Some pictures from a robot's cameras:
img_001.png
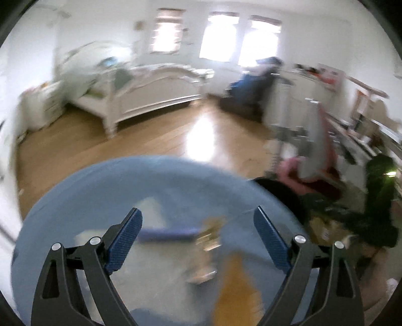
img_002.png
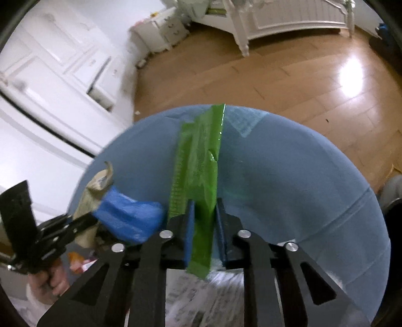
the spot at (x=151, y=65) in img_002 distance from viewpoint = 1.716 m
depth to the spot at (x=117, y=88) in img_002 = 0.977 m
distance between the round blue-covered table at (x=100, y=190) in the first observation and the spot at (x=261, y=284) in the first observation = 0.307 m
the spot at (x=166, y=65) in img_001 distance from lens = 1.515 m
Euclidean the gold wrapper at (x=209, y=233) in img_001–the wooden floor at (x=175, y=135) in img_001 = 1.504 m
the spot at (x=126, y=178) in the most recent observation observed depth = 0.200 m
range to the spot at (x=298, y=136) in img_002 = 0.128 m
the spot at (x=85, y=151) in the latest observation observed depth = 0.615 m
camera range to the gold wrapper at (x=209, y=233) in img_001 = 0.226 m
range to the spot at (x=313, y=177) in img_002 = 0.110 m
